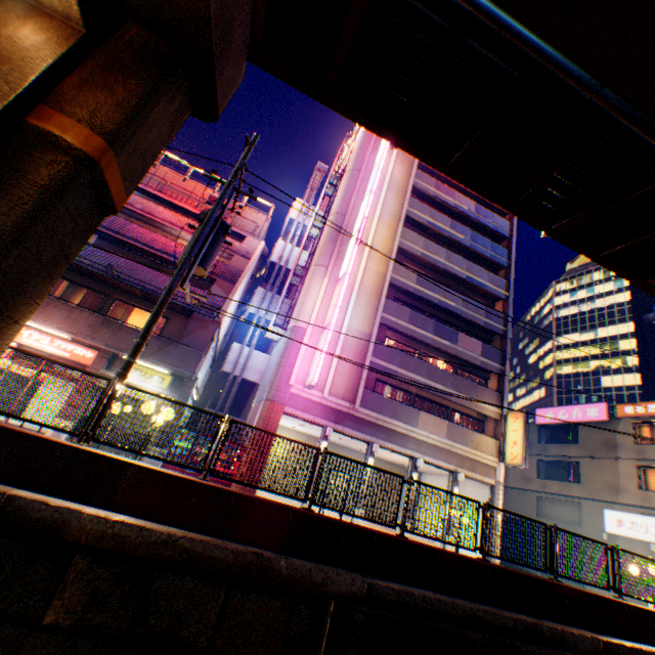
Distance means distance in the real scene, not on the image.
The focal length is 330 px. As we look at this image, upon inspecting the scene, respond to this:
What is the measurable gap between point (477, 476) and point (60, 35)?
24083mm

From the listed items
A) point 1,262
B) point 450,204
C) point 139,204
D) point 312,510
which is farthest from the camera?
point 450,204

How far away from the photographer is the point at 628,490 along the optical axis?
2231 cm

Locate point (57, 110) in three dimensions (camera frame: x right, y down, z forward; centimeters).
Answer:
(-375, -303, 456)

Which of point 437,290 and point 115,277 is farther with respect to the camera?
point 437,290

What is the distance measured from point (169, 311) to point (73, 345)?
4343mm

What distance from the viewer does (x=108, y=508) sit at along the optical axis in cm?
543

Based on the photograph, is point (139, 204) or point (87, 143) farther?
point (139, 204)

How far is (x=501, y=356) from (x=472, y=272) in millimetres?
6660

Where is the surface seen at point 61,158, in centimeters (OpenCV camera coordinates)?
(-362, -231, 446)

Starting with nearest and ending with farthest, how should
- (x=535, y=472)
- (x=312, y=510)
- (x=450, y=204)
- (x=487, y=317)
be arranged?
(x=312, y=510)
(x=487, y=317)
(x=450, y=204)
(x=535, y=472)

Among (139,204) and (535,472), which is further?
(535,472)

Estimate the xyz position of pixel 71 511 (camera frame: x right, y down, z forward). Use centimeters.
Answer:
(-389, 279, 497)

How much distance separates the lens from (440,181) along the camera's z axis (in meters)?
29.0

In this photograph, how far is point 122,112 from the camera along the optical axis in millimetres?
4988

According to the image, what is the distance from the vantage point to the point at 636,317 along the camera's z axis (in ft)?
173

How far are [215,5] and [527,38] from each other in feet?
15.5

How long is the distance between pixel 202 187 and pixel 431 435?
25.3 m

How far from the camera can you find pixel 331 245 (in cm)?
2161

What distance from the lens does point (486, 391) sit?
22062 mm

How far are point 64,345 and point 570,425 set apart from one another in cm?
3575

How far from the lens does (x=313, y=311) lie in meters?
19.3

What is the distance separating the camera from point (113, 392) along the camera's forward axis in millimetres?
6453
